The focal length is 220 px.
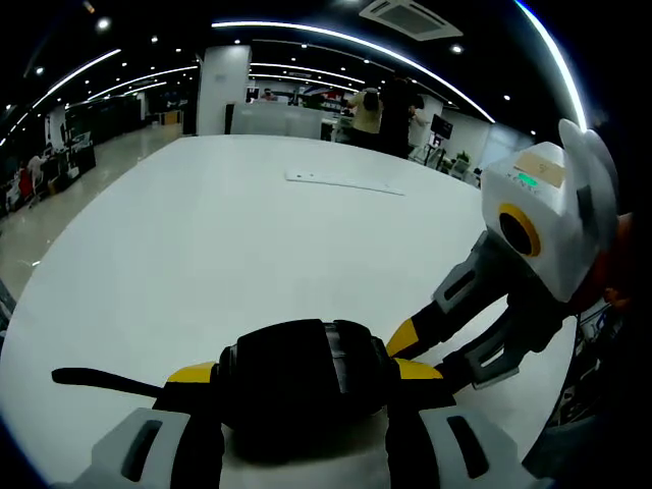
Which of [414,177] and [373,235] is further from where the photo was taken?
[414,177]

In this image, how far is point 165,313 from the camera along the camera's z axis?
0.156 metres

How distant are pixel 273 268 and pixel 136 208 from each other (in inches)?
11.09

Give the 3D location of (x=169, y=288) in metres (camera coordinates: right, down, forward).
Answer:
(-0.140, 0.029, 0.176)

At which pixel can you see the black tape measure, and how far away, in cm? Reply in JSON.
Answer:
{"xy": [304, 360], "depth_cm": 7.3}

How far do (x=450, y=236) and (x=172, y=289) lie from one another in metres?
0.465

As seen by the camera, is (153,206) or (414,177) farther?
(414,177)

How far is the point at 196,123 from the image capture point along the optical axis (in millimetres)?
4426

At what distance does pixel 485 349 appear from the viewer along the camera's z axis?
0.092 m

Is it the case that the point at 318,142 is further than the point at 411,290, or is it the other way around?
the point at 318,142

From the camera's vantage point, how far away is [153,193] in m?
0.314

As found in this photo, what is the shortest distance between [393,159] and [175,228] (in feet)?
3.215

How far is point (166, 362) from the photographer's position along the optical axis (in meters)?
0.124

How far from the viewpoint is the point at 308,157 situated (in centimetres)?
60.2

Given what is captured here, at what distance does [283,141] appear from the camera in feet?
2.547

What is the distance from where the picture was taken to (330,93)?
16.964 feet

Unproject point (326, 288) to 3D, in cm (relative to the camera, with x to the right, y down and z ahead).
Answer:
(1.3, 3.0, 21.5)

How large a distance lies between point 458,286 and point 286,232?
8.27 inches
